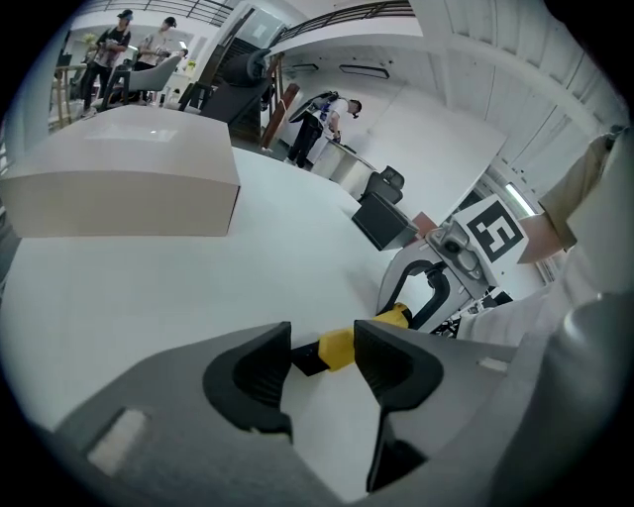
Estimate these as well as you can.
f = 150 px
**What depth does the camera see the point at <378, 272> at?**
27.2 centimeters.

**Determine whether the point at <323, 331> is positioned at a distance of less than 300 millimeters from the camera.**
Yep.

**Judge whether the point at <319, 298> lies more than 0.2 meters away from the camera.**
Nope.

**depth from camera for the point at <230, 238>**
13.6 centimeters.

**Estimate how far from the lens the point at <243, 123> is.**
218.3 centimeters.

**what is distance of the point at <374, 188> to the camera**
175.0 centimeters.

